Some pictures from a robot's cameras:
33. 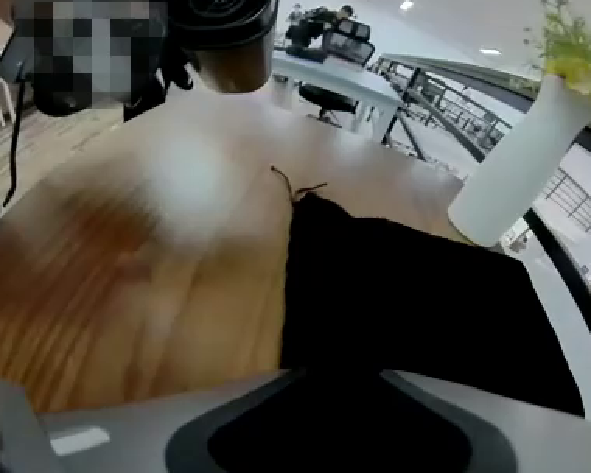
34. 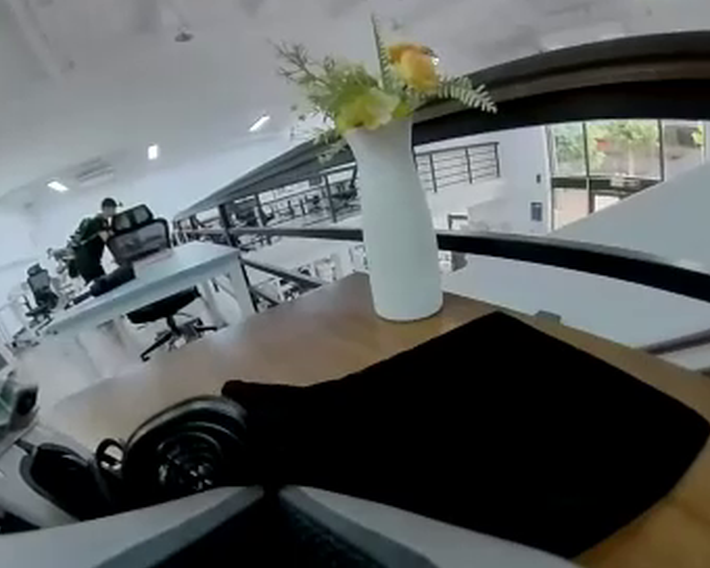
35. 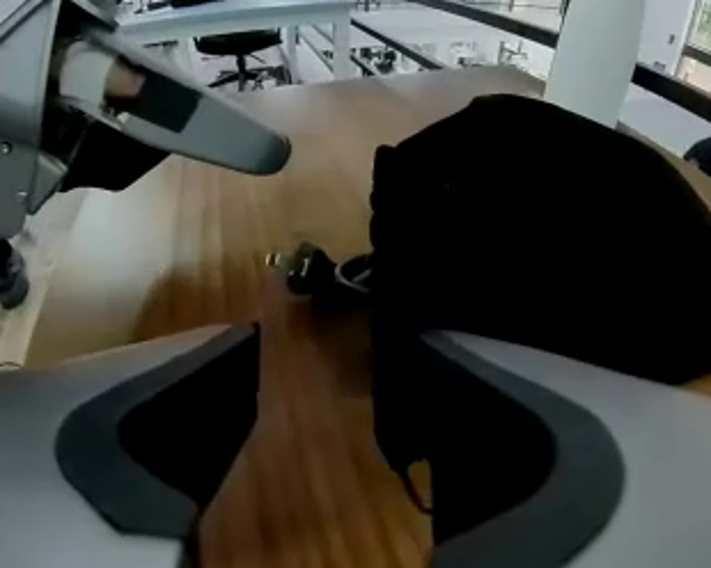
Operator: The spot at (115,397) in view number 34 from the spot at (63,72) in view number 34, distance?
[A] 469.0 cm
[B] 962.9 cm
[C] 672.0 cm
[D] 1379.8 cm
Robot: [A] 469.0 cm
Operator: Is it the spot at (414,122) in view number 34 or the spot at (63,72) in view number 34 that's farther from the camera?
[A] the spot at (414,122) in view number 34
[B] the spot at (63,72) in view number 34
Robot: [B] the spot at (63,72) in view number 34
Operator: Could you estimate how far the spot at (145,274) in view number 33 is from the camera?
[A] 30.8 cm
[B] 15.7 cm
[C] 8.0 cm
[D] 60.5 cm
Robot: [B] 15.7 cm
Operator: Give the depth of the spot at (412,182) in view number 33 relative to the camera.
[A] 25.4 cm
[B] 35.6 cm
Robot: [B] 35.6 cm
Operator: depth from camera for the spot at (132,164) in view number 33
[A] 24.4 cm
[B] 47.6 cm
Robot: [A] 24.4 cm
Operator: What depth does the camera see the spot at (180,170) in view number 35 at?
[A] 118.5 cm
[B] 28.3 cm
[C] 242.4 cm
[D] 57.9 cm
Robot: [B] 28.3 cm
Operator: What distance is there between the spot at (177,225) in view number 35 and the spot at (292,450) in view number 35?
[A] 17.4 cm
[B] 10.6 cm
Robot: [A] 17.4 cm
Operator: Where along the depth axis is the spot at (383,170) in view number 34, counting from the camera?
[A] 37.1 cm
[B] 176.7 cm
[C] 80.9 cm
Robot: [A] 37.1 cm
